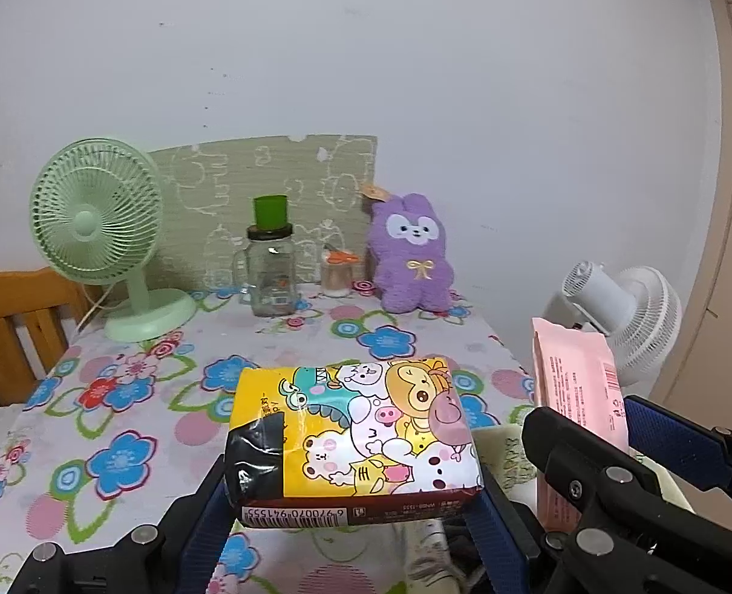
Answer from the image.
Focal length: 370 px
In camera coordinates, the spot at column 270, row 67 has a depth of 0.550 meters.
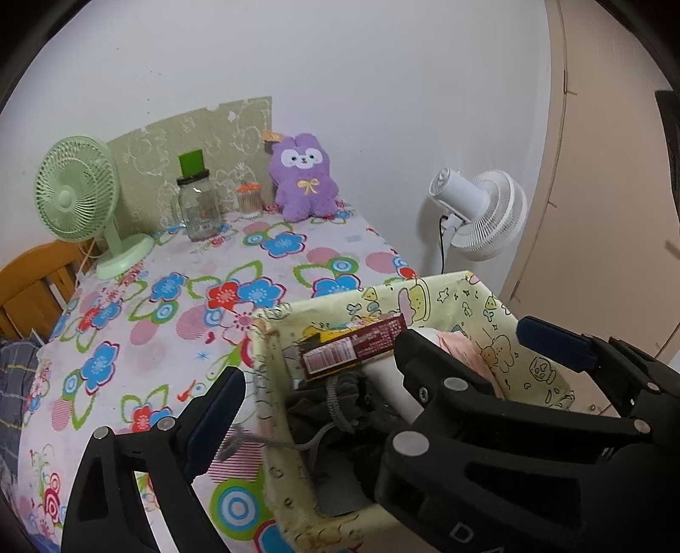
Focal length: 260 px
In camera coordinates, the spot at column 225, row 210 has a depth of 0.600 meters.
